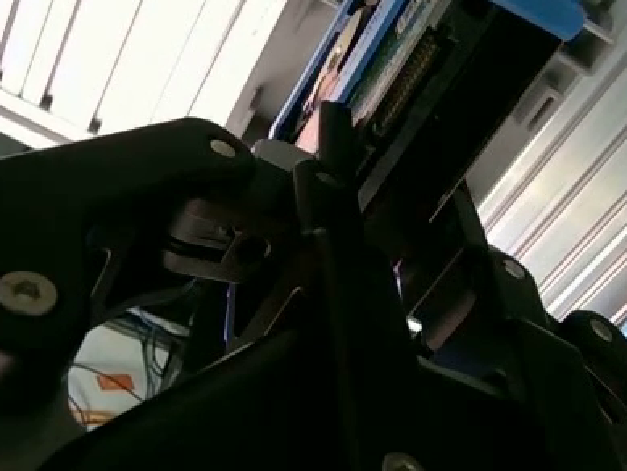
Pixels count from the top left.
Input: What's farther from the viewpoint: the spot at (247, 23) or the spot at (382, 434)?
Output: the spot at (247, 23)
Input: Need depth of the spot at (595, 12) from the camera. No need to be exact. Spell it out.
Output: forty-two centimetres
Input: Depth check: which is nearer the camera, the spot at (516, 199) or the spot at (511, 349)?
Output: the spot at (511, 349)
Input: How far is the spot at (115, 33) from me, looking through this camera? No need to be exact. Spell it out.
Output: forty-seven centimetres
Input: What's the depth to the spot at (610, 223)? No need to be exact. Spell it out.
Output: fifty-two centimetres
